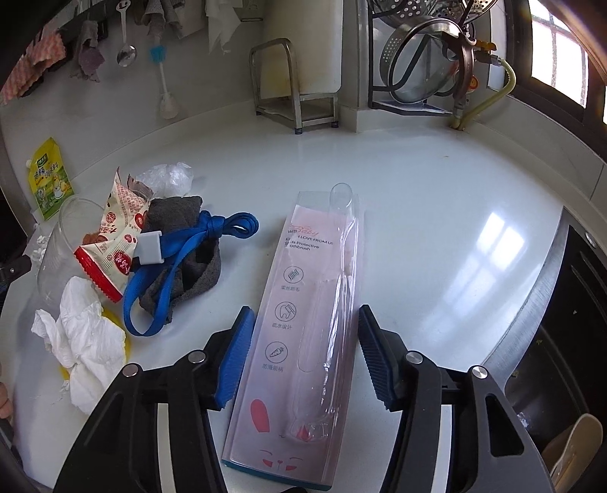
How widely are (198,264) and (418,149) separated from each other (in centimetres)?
33.0

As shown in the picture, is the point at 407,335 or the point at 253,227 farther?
the point at 253,227

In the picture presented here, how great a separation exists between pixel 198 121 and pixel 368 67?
371mm

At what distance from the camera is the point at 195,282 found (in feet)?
0.44

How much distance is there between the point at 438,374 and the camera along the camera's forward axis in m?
0.06

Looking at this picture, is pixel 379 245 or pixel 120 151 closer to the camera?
pixel 379 245

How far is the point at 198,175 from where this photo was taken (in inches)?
10.41

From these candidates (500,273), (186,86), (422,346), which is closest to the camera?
(422,346)

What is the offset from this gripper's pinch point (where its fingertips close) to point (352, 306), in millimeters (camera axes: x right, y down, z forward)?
(25, -10, -3)

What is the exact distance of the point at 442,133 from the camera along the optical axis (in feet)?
1.19

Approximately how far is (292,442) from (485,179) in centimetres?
36.0

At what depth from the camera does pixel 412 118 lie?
0.35m

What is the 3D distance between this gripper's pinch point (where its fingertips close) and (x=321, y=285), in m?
0.02

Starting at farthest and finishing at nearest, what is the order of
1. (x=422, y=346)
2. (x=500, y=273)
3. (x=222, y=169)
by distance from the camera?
(x=222, y=169), (x=500, y=273), (x=422, y=346)

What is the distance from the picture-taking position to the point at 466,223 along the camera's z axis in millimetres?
180

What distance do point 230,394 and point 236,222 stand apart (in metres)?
0.11

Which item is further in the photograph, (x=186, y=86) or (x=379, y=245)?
(x=186, y=86)

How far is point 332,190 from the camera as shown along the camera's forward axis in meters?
0.21

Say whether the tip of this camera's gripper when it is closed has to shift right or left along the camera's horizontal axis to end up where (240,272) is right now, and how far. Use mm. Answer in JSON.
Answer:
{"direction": "left", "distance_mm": 46}

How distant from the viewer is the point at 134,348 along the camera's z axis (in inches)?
4.57

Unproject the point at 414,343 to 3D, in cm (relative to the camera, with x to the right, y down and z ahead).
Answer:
(6.1, 4.7, 11.5)

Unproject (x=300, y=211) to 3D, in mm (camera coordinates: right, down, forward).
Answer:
(-4, -37, 177)

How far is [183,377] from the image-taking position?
61 millimetres

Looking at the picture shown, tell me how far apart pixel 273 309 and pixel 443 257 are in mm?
128

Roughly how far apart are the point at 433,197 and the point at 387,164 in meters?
0.08

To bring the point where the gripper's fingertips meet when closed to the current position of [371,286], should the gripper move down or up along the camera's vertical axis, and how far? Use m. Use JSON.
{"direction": "up", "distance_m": 0.020}

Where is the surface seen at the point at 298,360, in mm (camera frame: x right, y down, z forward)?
(-3, 50, 108)
